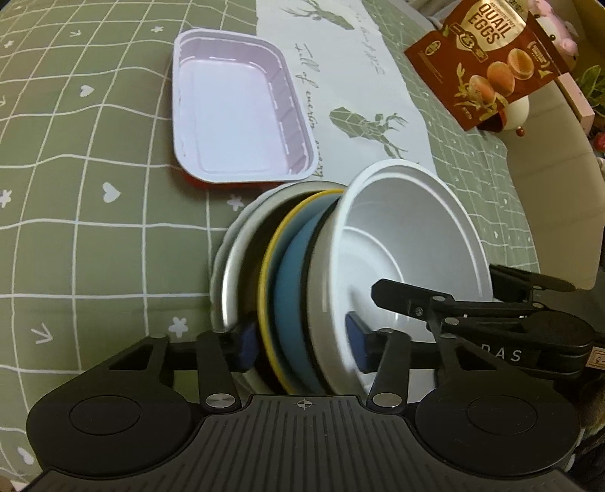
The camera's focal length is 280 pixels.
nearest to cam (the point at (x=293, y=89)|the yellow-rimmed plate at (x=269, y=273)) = the yellow-rimmed plate at (x=269, y=273)
